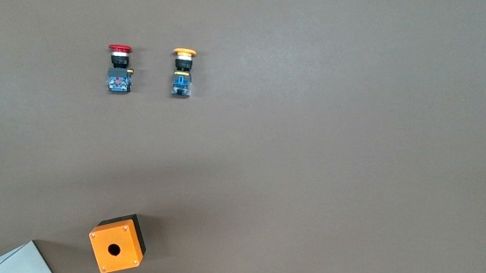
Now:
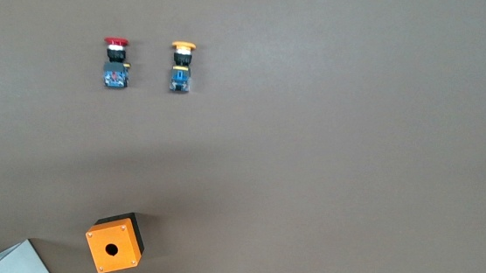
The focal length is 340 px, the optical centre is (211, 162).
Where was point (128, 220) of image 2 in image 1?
[131, 221]
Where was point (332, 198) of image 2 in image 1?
[330, 199]
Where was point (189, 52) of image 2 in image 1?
[189, 58]
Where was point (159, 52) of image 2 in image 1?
[161, 59]
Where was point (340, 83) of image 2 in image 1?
[336, 88]
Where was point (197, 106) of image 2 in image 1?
[197, 110]
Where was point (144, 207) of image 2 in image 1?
[146, 209]
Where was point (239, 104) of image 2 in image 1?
[239, 108]
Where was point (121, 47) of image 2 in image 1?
[125, 54]
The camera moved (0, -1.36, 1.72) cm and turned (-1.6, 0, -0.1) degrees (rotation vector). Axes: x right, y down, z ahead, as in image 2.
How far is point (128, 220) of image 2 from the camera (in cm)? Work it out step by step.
In image 1: (131, 221)
Lens distortion: small
Corrected for the turn = (131, 221) rotated by (1.6, 0, 0.1) degrees = (131, 211)
Shift in y = 211 − 220 = -9 px, too small to triangulate
Depth ≈ 59.9 cm
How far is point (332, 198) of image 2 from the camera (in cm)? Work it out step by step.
In image 1: (330, 199)
Lens distortion: small
Corrected for the turn = (330, 199) rotated by (1.6, 0, 0.1) degrees = (330, 190)
Shift in y = 190 − 198 = -8 px, too small to triangulate
Depth ≈ 62.1 cm
